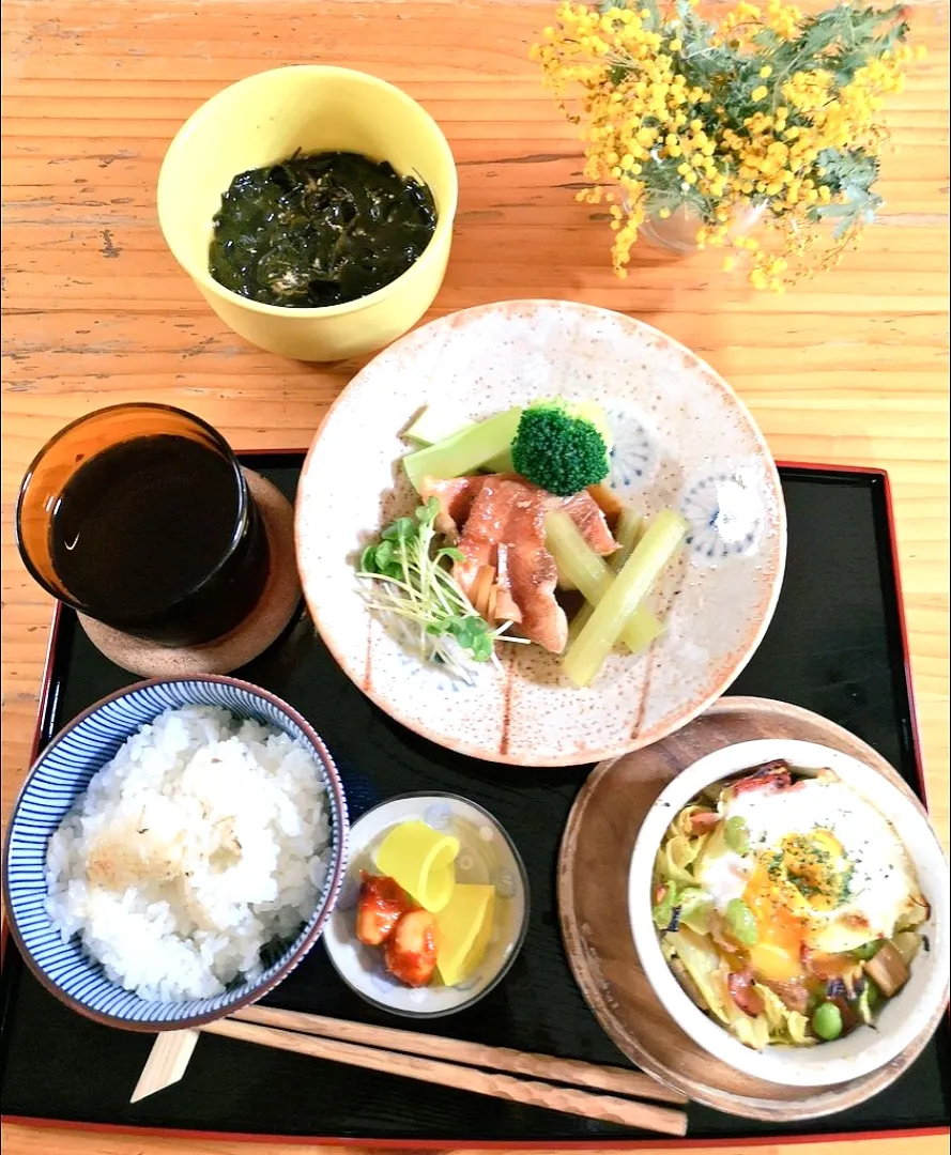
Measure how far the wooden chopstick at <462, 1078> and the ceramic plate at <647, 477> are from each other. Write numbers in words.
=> Ten inches
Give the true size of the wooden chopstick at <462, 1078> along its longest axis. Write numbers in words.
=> Eight inches
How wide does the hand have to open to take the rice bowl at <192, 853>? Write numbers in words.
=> Four inches
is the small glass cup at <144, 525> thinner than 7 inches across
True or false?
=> True
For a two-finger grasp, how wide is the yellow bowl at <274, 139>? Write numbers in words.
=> Five inches
